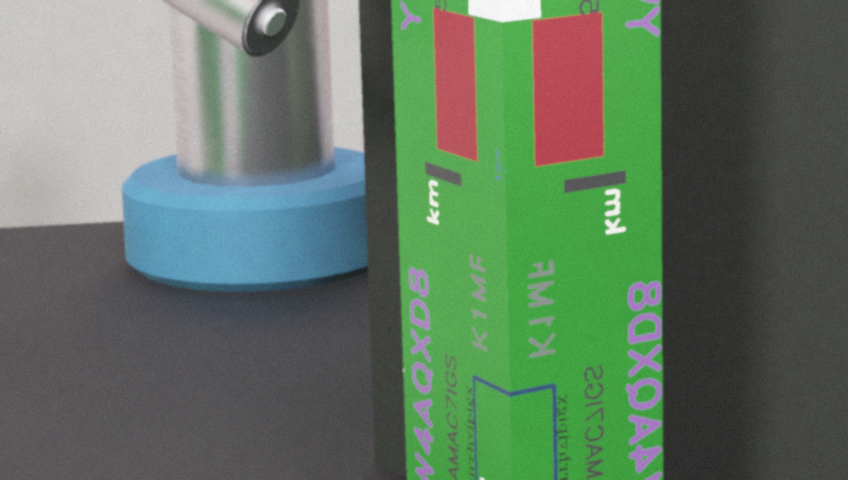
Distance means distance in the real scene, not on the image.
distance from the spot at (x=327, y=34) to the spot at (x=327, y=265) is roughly 3.4 inches
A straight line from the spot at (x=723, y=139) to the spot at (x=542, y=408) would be 3.9 inches long.
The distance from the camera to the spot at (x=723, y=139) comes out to 22.3 inches.
